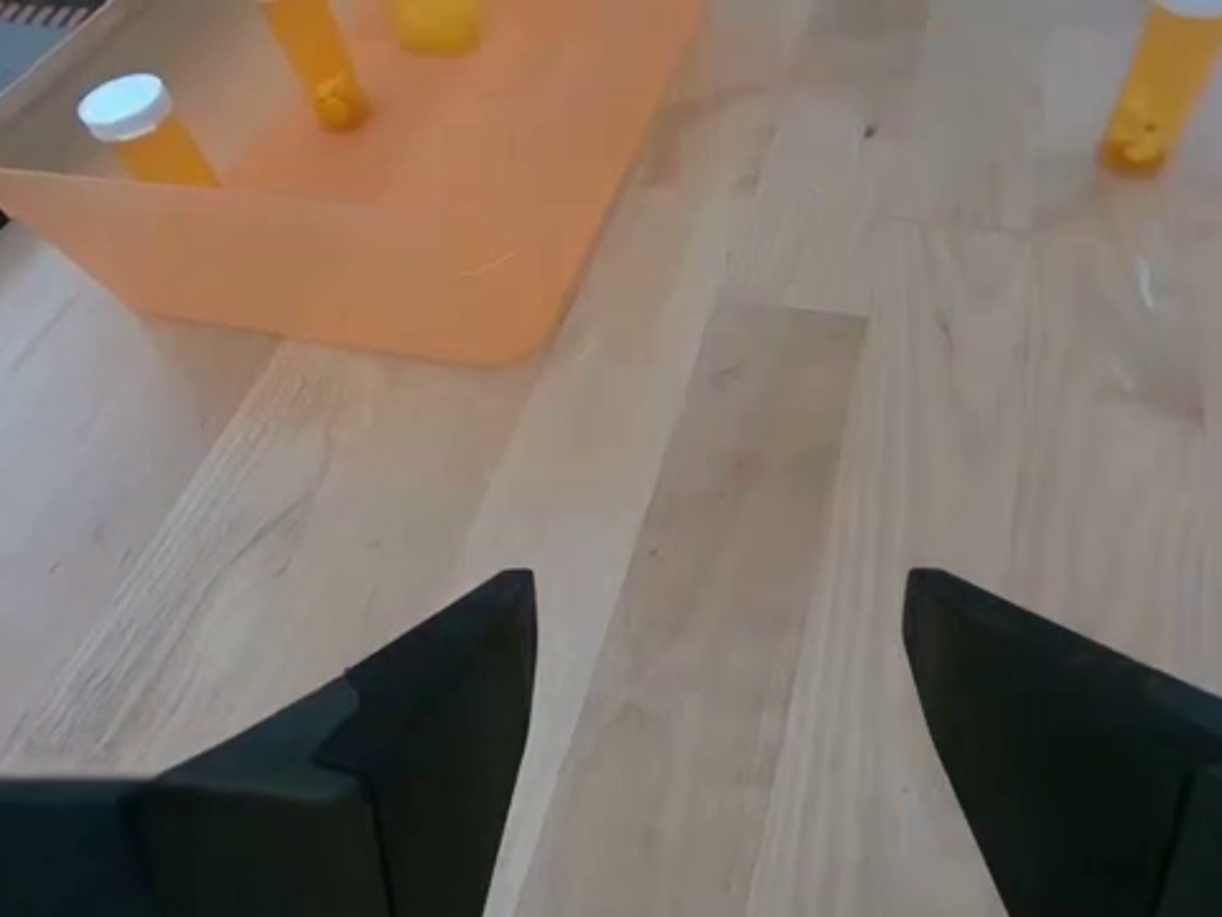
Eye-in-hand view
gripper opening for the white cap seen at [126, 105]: 2.6 centimetres
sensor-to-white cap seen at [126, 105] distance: 25.2 centimetres
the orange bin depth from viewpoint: 20.9 centimetres
